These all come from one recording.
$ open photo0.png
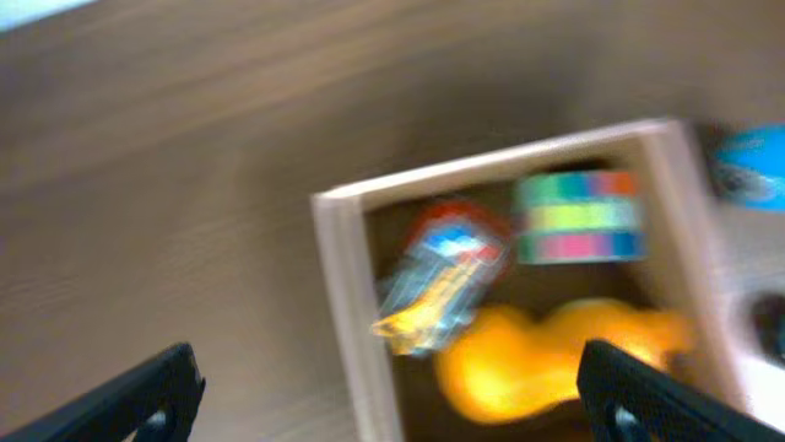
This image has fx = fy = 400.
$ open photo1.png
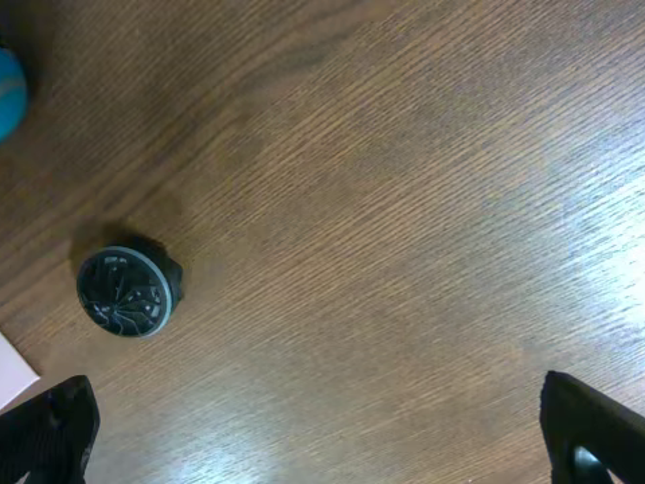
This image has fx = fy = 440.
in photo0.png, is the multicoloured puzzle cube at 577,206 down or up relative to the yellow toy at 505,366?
up
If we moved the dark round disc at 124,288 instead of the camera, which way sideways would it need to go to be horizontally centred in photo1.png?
right
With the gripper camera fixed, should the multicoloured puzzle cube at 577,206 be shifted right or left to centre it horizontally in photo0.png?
left
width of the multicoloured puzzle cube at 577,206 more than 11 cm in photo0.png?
no
